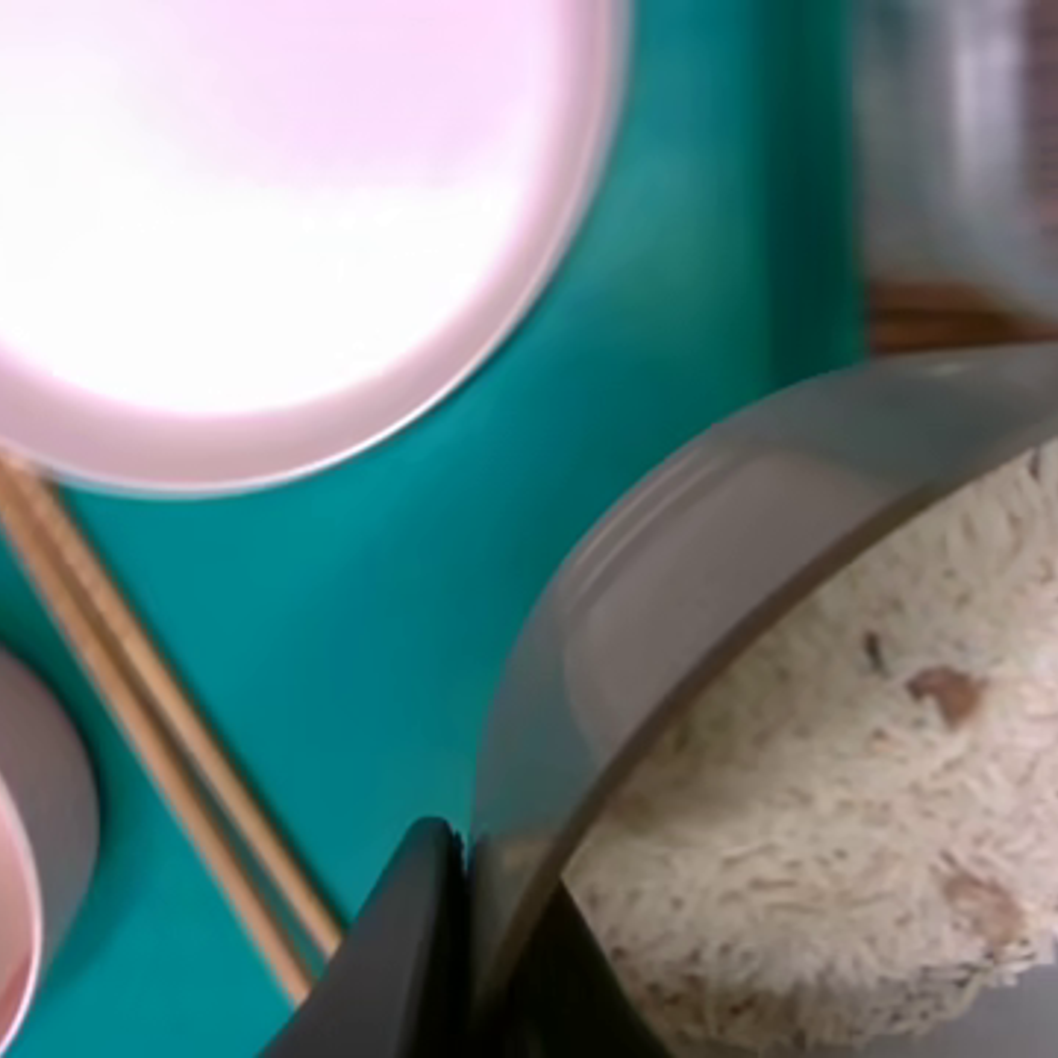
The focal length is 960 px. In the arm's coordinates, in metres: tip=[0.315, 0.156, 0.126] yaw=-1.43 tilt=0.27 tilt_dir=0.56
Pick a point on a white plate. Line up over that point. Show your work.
White plate: at (177, 221)
Going straight down, the gripper lands at: (535, 574)
Gap right in the image ≈ -0.083 m
Gap up in the image ≈ 0.080 m
Image right, in the arm's axes = (cos(yaw), sin(yaw)) = (cos(-1.43), sin(-1.43)) = (0.140, -0.990)
Image up, in the arm's axes = (-sin(yaw), cos(yaw)) = (0.990, 0.140)
Move = gap right * image right + gap up * image up = -0.083 * (0.140, -0.990) + 0.080 * (0.990, 0.140) = (0.068, 0.093) m
Target = tip + move = (0.315, 0.156) + (0.068, 0.093) = (0.383, 0.249) m
Distance to move = sqrt(0.068^2 + 0.093^2) = 0.115 m
Lined up to begin with (within 0.02 m)? 0.115 >= 0.02, so no
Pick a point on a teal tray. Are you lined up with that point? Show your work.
Teal tray: at (336, 589)
Going straight down, the gripper lands at: (535, 574)
Gap right in the image ≈ -0.048 m
Gap up in the image ≈ -0.005 m
Image right, in the arm's axes = (cos(yaw), sin(yaw)) = (cos(-1.43), sin(-1.43)) = (0.140, -0.990)
Image up, in the arm's axes = (-sin(yaw), cos(yaw)) = (0.990, 0.140)
Move = gap right * image right + gap up * image up = -0.048 * (0.140, -0.990) + (-0.005) * (0.990, 0.140) = (-0.012, 0.047) m
Target = tip + move = (0.315, 0.156) + (-0.012, 0.047) = (0.303, 0.203) m
Distance to move = sqrt((-0.012)^2 + 0.047^2) = 0.049 m
Lined up (within 0.02 m)? 0.049 >= 0.02, so no
